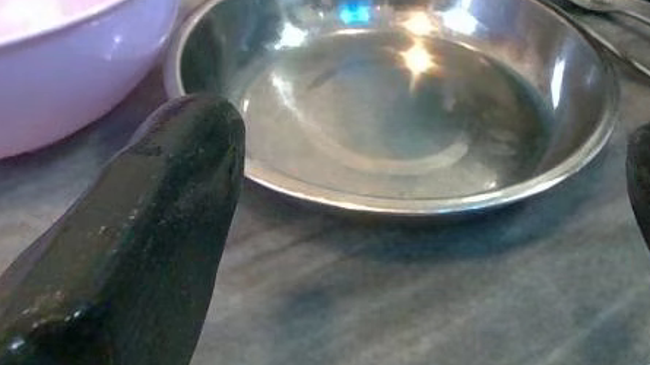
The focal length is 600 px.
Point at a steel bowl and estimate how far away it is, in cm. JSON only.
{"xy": [406, 89], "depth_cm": 24.0}
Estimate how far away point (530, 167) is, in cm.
20.9
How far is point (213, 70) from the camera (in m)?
0.212
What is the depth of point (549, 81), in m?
0.239
